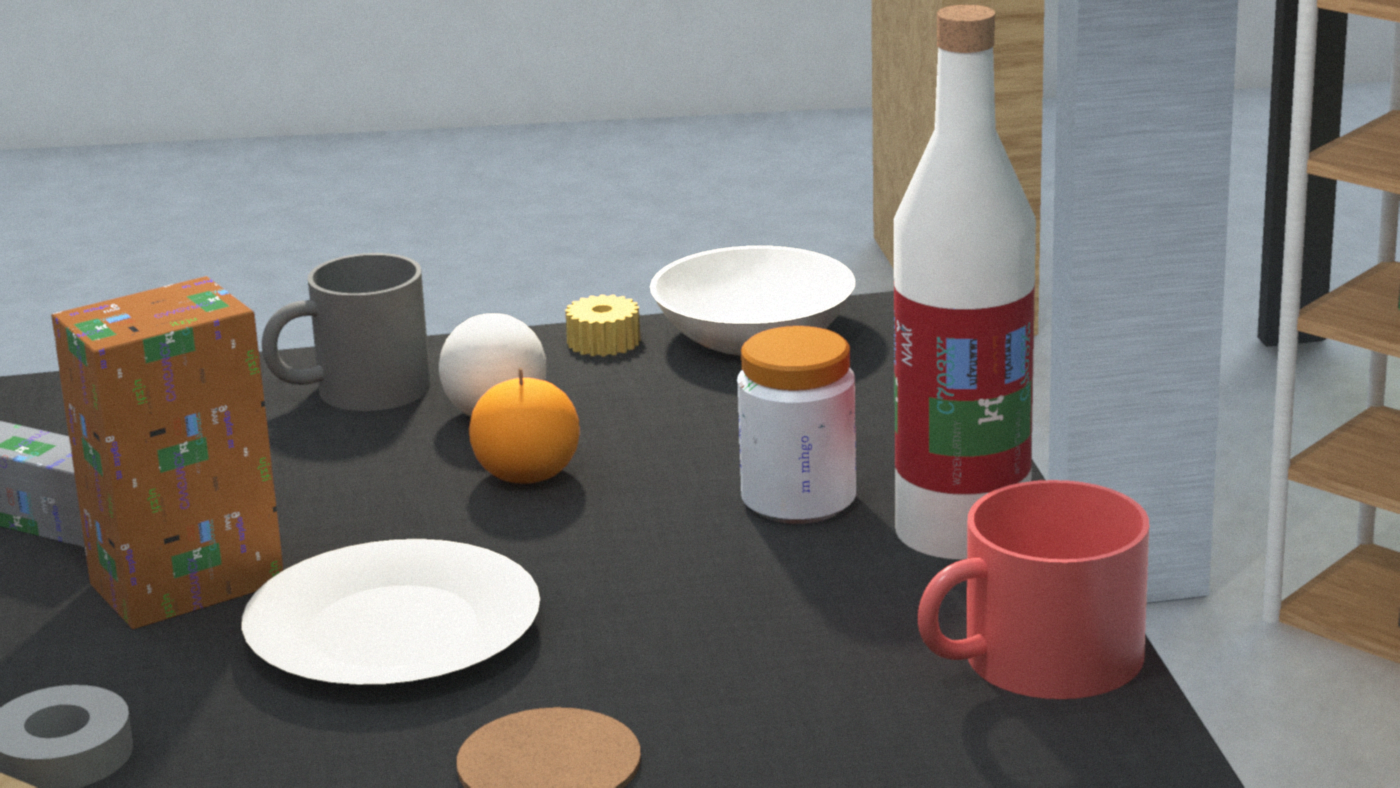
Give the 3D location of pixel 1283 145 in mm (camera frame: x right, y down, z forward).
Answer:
(806, -343, 3697)

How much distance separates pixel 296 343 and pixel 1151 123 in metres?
1.532

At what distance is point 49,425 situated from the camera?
5.536 feet

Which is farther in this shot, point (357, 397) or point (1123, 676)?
point (357, 397)

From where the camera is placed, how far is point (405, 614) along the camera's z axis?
1438 millimetres

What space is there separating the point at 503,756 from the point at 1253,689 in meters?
1.815

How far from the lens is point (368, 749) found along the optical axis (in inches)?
52.07

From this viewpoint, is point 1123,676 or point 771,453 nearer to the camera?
point 1123,676

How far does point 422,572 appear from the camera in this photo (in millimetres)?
1473

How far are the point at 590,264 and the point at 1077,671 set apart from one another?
114.76 inches

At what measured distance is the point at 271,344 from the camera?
5.479 feet

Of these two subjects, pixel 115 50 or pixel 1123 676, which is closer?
pixel 1123 676

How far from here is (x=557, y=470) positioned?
157.5cm

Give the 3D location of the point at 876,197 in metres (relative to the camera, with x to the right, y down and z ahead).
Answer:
(0.277, -0.309, 4.209)

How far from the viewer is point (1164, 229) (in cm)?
295.6

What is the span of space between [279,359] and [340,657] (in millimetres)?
330

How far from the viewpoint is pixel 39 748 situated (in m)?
1.298
